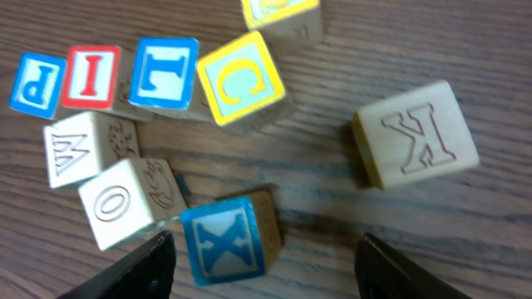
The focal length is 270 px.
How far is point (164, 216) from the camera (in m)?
0.117
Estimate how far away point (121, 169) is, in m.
0.115
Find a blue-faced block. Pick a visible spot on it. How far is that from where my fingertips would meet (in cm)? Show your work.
Where the fingertips would meet: at (263, 247), depth ~ 9.5 cm
Blue-faced block: at (231, 231), depth ~ 9.9 cm
Ahead = object depth - fingertip depth = 9.9 - 9.5 = 0.4 cm
Right of the fingertips ~ -1.2 cm
Down from the fingertips ~ -0.4 cm
Distance = sqrt(ahead**2 + right**2 + down**2) = sqrt(0.4**2 + (-1.2)**2 + (-0.4)**2) = 1.3 cm
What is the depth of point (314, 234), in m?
0.122
